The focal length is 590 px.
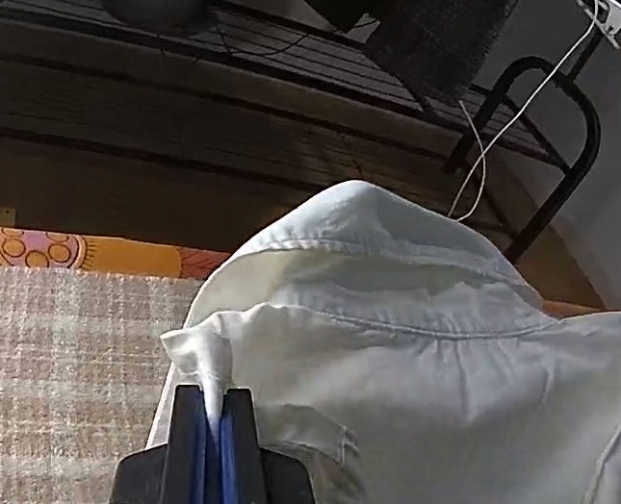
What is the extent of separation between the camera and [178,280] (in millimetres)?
297

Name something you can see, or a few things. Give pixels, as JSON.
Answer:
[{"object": "small white cotton collared shirt", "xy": [418, 389]}]

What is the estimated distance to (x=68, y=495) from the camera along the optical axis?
0.631 ft

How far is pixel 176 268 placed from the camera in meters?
0.302

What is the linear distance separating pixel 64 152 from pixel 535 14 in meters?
1.156

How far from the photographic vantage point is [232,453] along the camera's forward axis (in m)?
0.105

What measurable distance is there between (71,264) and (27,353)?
5.8 cm

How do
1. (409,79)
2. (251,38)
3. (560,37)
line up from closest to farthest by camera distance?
1. (409,79)
2. (251,38)
3. (560,37)

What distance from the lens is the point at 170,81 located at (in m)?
1.043

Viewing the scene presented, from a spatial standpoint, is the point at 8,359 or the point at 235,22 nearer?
the point at 8,359

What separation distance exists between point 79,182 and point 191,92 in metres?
0.341

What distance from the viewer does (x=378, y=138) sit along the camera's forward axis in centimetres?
123.1

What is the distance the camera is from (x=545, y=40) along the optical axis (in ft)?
4.584

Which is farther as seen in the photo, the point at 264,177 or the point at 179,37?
the point at 264,177

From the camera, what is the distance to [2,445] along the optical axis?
19.4 cm

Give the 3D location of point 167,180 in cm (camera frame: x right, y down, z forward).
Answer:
(-21.1, -10.8, 86.6)

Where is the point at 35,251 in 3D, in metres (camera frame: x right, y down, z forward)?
(-0.132, -0.001, 0.267)

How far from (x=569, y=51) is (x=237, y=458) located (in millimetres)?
1605
